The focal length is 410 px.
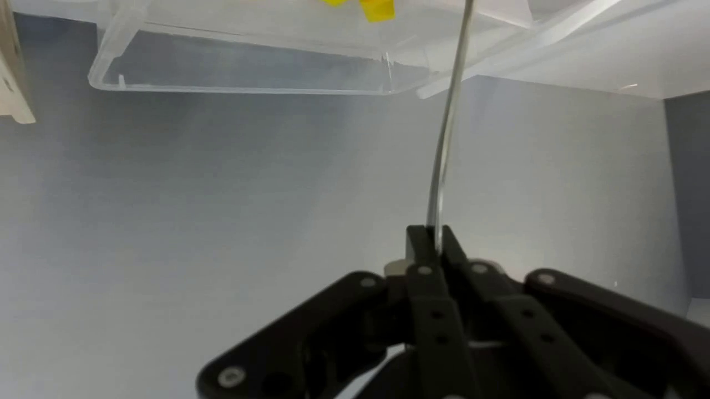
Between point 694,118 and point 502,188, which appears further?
point 694,118

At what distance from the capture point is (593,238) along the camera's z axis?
1.346 meters

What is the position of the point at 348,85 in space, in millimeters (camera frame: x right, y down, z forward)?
(-13, -161, 557)

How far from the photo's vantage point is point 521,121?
1.063 m

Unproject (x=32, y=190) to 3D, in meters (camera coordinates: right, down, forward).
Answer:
(-0.301, -0.011, 0.376)

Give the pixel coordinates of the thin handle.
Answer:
[452, 106]

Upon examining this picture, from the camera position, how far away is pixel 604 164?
58.33 inches

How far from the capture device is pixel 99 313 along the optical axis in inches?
15.85

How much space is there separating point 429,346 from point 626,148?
6.354ft

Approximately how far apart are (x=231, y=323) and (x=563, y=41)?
0.787m

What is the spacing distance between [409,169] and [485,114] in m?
0.335

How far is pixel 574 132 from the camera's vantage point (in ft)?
4.323

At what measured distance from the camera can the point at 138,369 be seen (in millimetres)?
421

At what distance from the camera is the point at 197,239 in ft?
1.532

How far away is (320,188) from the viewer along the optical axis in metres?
0.585

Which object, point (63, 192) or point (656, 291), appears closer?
point (63, 192)

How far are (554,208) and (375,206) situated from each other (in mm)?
744

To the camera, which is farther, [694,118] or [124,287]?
[694,118]
